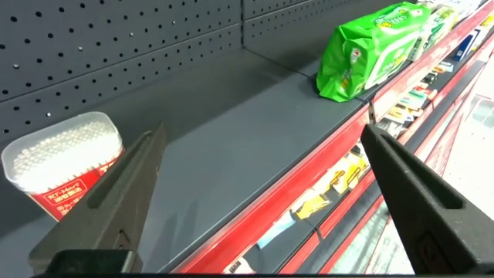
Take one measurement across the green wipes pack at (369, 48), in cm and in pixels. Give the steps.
Real span ~ 21.3 cm
Edges: (315, 80), (430, 13)
Apparent span = sqrt((430 - 315)**2 + (80 - 13)**2) = 133 px
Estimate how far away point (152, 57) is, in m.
0.439
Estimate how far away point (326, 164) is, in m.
0.351
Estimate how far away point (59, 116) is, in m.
0.380
